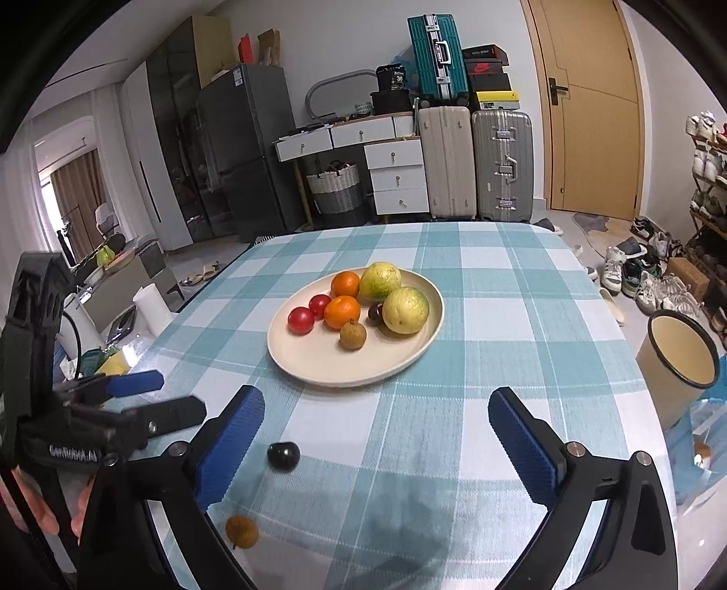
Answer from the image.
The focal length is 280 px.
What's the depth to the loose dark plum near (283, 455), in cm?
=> about 19.2 cm
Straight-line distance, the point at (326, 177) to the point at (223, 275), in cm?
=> about 143.0 cm
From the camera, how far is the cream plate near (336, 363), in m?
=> about 0.288 m
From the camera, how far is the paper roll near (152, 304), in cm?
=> about 52.9 cm
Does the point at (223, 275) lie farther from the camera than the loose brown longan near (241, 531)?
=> yep
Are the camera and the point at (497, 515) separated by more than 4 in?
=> yep
